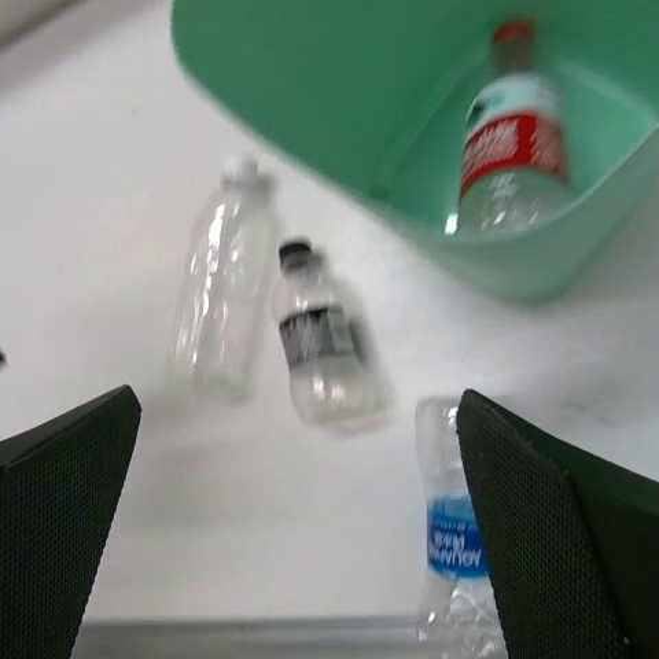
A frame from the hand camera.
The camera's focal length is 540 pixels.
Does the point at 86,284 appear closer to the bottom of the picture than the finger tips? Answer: no
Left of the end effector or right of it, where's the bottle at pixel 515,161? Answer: right
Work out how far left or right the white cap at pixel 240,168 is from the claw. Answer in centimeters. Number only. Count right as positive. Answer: -6.6
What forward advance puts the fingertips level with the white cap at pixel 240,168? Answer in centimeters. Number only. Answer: 34.0
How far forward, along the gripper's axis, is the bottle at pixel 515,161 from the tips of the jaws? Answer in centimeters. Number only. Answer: 18.4
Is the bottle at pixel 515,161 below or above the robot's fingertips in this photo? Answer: above
